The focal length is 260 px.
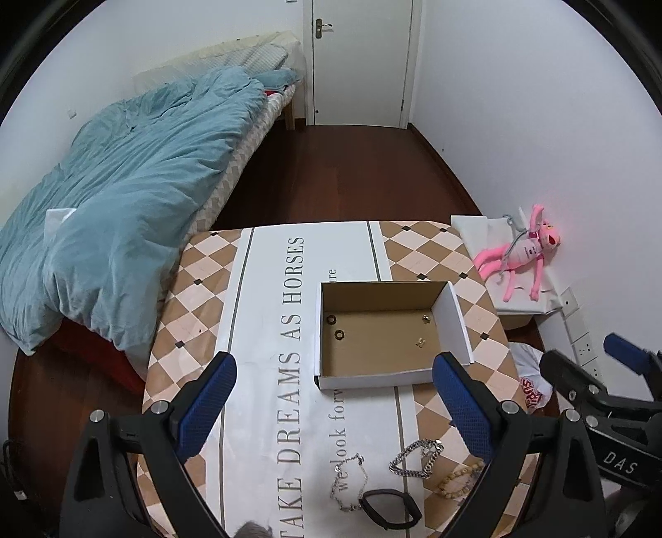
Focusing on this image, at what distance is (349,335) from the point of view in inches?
13.49

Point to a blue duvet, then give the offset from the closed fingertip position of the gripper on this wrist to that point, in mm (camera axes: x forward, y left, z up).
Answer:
(123, 206), offset (172, 347, 160)

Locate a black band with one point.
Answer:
(391, 509)

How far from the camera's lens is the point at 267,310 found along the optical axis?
0.365m

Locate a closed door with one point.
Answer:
(357,62)

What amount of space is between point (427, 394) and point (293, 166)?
1527 millimetres

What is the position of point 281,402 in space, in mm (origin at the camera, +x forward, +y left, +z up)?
(286, 64, -150)

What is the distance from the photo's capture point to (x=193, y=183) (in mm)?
447

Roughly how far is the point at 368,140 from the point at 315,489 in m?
2.097

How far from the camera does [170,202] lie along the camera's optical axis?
15.14 inches

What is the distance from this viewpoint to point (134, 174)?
0.463 meters

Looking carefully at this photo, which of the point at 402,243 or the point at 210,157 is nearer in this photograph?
the point at 402,243

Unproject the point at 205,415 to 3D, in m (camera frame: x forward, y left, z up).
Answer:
(0.076, 0.047, -0.049)

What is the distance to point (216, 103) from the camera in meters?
0.774

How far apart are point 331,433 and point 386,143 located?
2005 millimetres

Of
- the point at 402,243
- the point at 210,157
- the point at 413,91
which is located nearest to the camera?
the point at 402,243

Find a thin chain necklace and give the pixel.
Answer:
[350,480]

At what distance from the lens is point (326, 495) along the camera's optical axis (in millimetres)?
216

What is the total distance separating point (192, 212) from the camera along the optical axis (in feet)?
1.512

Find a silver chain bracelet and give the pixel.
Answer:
(416,457)

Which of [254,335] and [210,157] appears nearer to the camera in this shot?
[254,335]

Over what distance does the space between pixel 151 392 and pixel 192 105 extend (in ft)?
4.286

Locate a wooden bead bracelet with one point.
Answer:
(457, 480)
